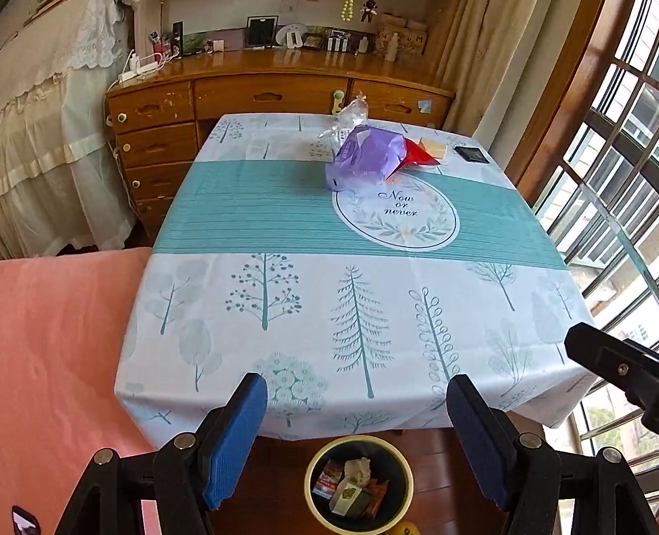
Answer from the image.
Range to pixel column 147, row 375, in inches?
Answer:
10.3 inches
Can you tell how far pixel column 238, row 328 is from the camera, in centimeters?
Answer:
30.8 centimeters
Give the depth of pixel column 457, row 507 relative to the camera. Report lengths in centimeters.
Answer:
67.5 centimeters
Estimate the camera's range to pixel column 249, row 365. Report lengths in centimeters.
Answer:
28.3 centimeters
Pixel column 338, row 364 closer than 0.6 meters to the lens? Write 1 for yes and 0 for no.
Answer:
1
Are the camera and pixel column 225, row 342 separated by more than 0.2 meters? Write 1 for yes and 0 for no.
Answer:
1
